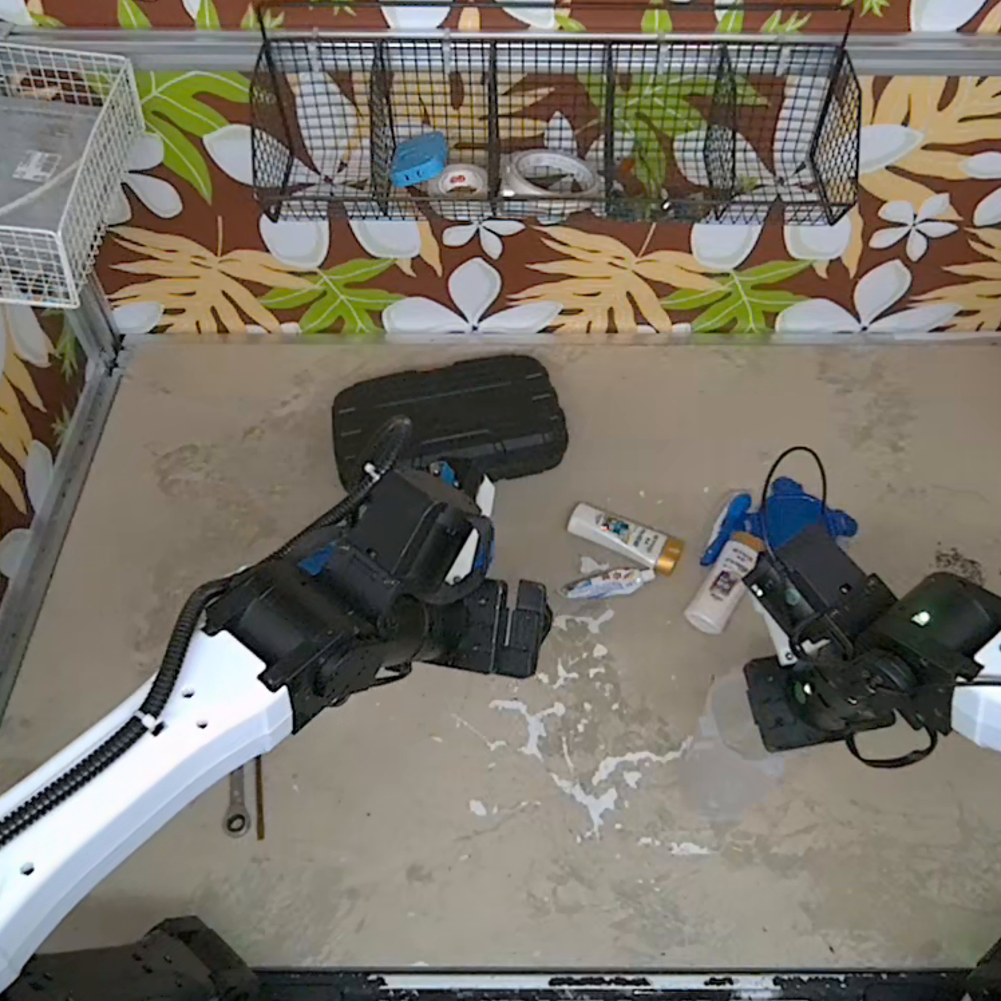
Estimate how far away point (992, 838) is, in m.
0.859
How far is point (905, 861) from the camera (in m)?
0.847
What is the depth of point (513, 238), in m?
1.157
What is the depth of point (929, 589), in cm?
59.2
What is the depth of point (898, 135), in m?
1.052
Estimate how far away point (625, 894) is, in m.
0.829
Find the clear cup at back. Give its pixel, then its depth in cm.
(687, 410), 114.9 cm
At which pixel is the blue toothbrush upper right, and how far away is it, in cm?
(736, 518), 105.6 cm
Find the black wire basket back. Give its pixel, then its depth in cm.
(651, 114), 99.3 cm
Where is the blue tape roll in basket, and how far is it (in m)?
(420, 157), 0.978 m
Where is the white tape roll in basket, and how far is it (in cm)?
(543, 166), 100.3 cm
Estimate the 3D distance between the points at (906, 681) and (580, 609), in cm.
46.6
